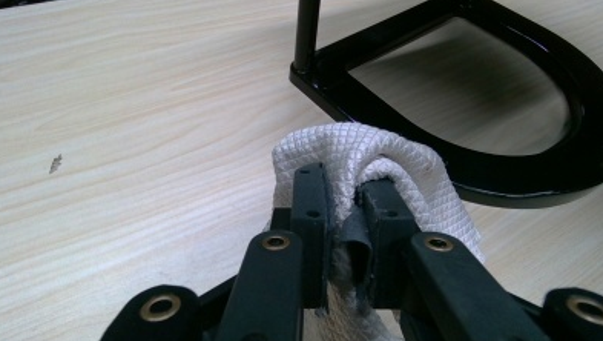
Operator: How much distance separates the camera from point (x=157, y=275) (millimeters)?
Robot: It's about 189 millimeters away.
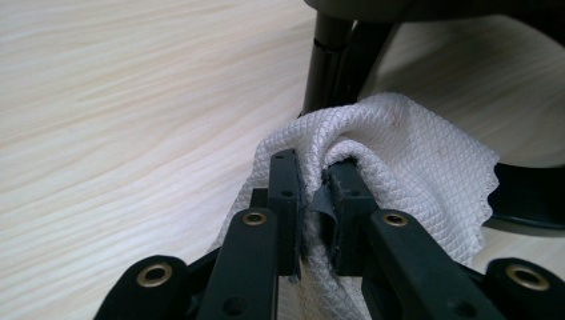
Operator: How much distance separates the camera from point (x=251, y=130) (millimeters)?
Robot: It's about 197 millimeters away.
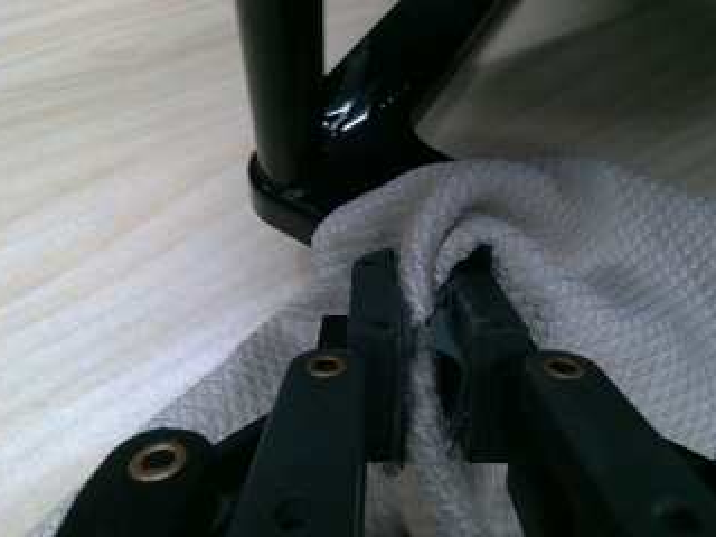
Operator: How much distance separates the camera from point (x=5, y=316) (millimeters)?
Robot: It's about 116 millimeters away.
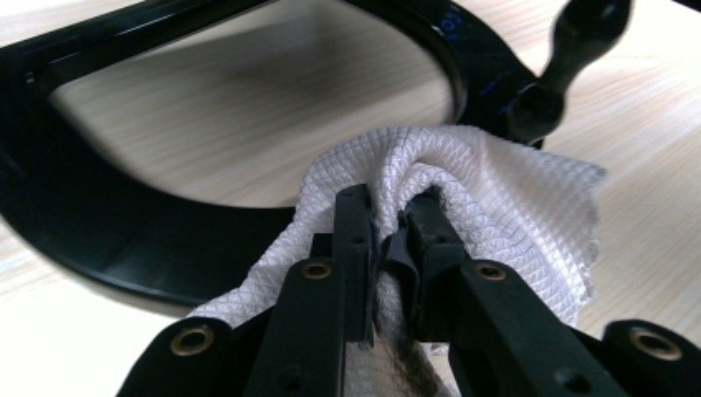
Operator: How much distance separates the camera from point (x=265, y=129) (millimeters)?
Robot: It's about 171 millimeters away.
